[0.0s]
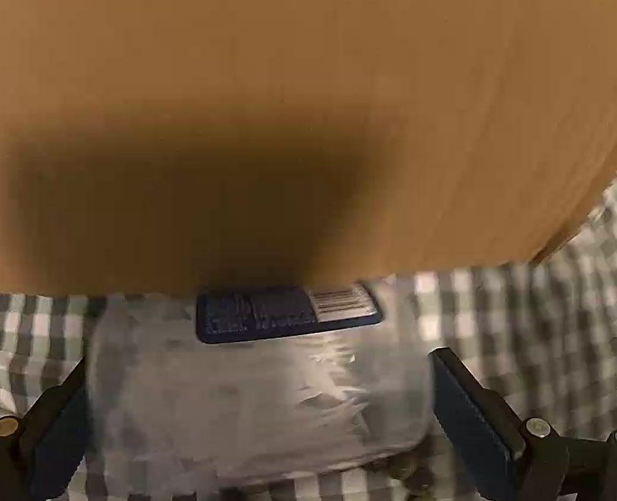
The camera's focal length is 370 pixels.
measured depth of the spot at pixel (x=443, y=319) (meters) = 0.158
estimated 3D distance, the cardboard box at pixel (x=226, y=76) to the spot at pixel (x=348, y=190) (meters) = 0.041
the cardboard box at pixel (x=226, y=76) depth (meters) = 0.059
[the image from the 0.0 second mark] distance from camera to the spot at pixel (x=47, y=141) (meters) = 0.061
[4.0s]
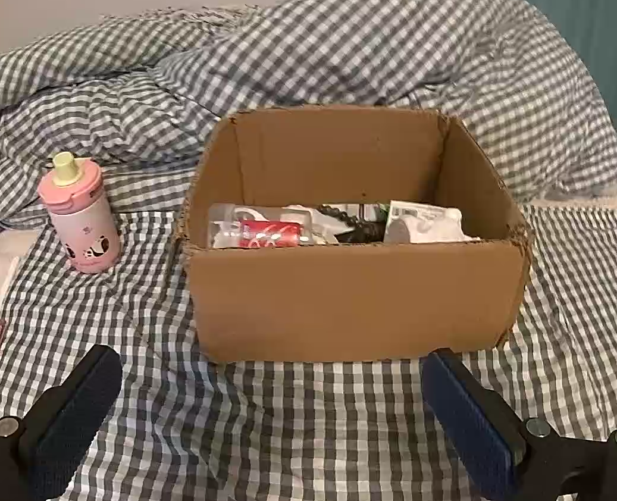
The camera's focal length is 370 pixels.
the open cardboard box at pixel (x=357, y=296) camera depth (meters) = 0.264
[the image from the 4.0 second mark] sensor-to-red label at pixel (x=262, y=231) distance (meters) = 0.293
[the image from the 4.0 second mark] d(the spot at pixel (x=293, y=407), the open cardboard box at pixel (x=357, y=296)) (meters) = 0.124
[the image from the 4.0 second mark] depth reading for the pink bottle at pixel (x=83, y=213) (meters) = 0.375
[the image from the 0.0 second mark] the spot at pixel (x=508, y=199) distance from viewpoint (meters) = 0.098
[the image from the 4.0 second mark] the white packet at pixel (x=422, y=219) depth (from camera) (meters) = 0.318
